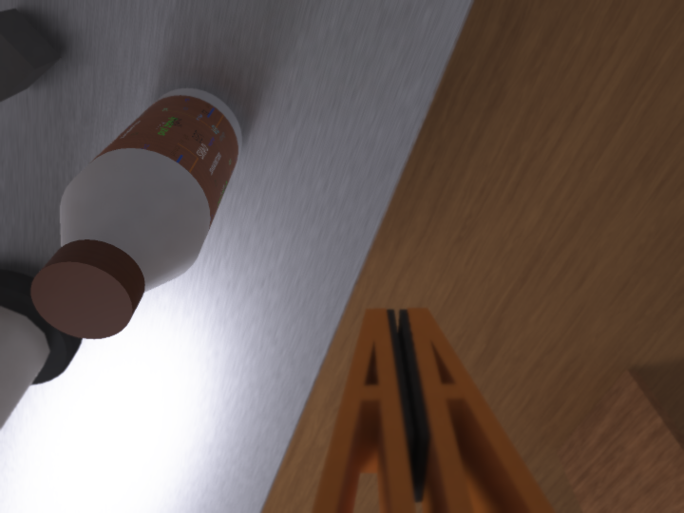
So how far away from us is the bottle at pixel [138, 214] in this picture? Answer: 6.8 in
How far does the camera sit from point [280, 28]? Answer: 10.2 in
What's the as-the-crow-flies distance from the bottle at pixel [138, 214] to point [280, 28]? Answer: 5.4 in
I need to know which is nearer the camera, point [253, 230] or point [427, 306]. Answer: point [253, 230]
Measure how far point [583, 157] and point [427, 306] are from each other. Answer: 18.4 in
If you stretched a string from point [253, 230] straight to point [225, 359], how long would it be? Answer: 4.5 in
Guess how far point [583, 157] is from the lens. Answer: 40.1 in
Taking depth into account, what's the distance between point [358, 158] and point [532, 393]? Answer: 50.3 in
